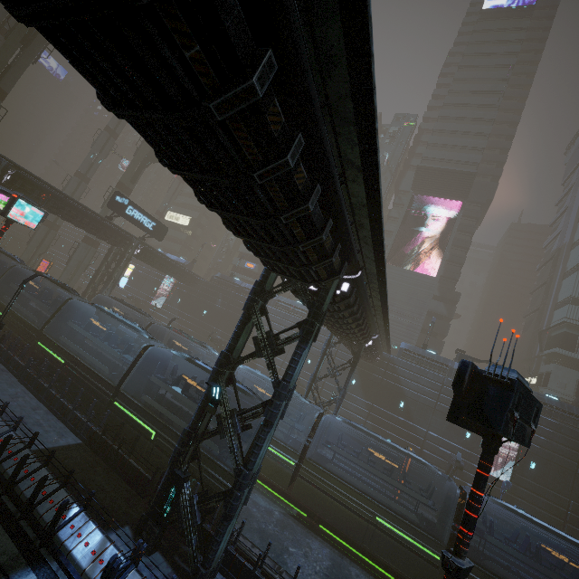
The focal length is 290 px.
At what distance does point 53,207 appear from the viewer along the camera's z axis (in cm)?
2750

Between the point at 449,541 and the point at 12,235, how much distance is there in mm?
85324

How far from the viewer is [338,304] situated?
12.1m

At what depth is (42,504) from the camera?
351 inches

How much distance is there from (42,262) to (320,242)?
50.3m

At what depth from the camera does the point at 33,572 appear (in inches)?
292

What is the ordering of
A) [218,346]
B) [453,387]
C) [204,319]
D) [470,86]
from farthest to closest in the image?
1. [470,86]
2. [204,319]
3. [218,346]
4. [453,387]

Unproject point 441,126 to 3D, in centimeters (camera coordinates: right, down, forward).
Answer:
(2700, -2893, 5128)

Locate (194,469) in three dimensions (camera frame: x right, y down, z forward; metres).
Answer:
(-4.18, 7.95, 12.81)

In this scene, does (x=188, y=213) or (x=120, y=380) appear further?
(x=188, y=213)

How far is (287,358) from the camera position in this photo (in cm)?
3834

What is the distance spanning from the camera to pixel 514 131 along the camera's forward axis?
5294 centimetres

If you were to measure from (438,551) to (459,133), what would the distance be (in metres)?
57.7

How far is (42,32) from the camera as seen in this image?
369 centimetres

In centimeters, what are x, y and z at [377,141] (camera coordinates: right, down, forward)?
(169, -283, 554)

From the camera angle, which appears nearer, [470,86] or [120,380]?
[120,380]

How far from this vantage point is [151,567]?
29.4 feet

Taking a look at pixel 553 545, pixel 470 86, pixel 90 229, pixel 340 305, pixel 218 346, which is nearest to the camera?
pixel 340 305

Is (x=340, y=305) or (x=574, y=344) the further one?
(x=574, y=344)

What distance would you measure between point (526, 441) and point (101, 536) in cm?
1207

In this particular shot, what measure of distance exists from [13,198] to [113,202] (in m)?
12.3

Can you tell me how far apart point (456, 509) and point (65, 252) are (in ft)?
247

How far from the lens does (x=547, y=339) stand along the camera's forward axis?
166 ft
